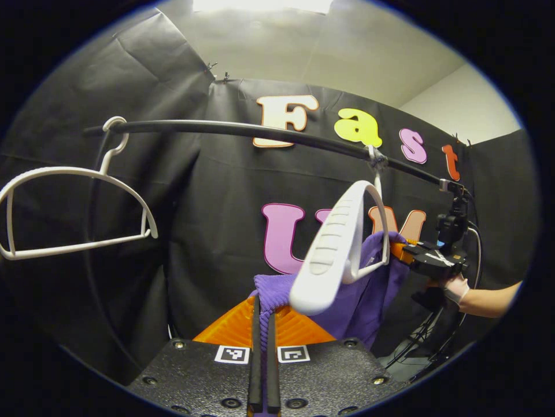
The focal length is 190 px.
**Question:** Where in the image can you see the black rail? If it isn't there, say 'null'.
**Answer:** (241, 128)

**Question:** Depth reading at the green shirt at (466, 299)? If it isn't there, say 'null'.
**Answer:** null

